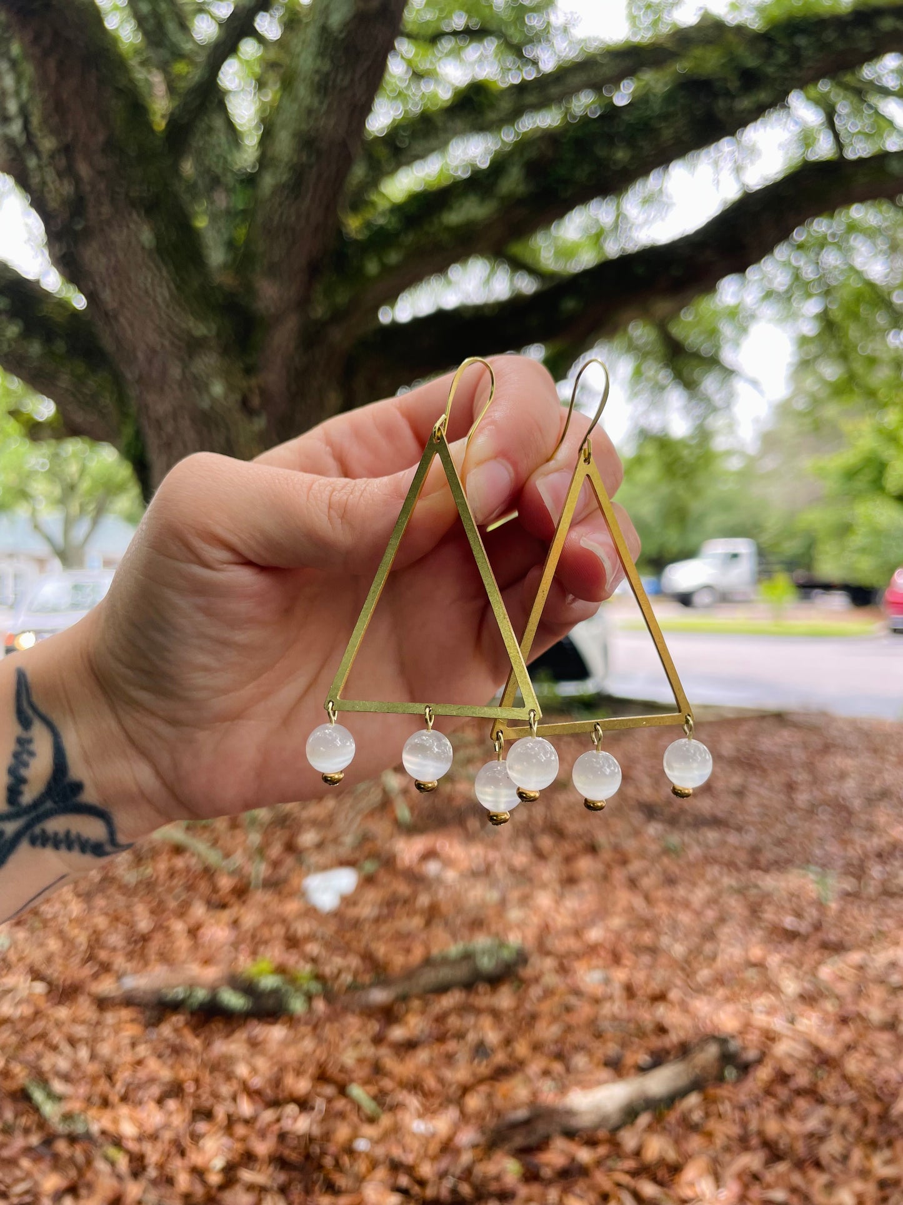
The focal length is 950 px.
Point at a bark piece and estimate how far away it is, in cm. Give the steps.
Location: (307, 986)
Opposite edges: (109, 1000), (524, 960)
Span in the image = sqrt((524 - 109)**2 + (1000 - 960)**2) = 417 px
Real span ~ 45.0 cm
Distance from the camera = focal length * real span / span in the image = 950 * 45.0 / 417 = 102.5 cm
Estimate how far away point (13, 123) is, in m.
1.09
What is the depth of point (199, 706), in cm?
58.3
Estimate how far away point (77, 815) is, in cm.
60.3
